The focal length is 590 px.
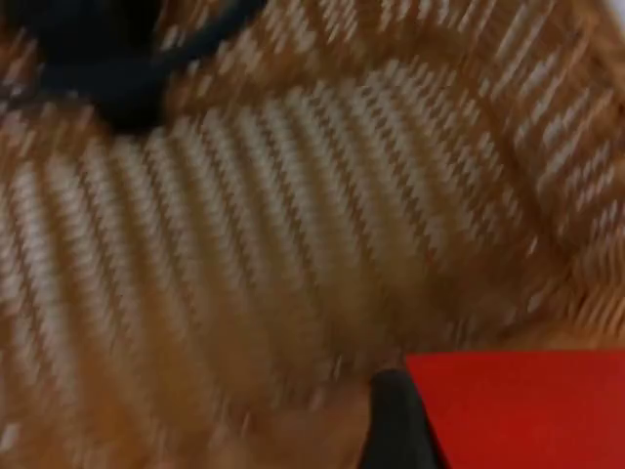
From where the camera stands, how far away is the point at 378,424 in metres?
0.092

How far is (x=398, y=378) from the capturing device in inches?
4.37

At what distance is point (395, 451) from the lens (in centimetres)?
8.3

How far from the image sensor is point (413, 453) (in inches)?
3.26
